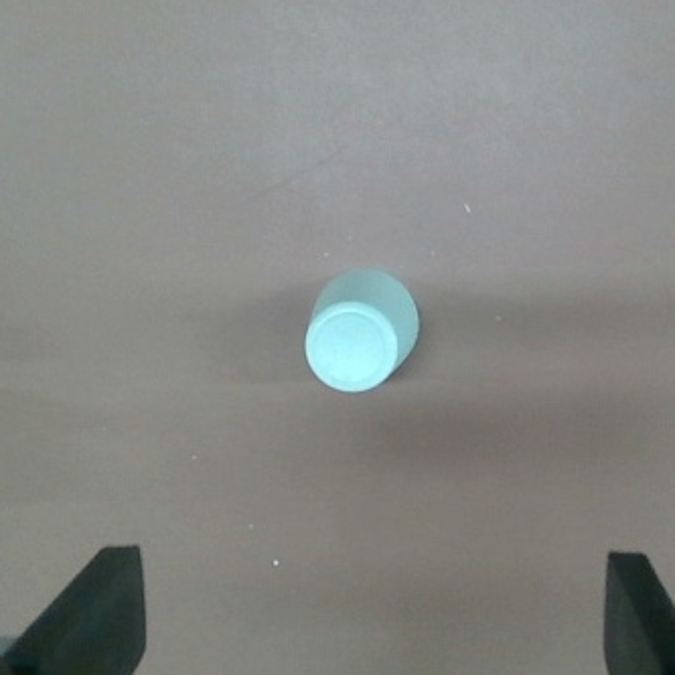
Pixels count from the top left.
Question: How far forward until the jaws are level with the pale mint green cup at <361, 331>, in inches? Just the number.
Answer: 12.2

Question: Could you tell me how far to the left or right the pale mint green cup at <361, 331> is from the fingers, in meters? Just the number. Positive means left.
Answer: 0.030

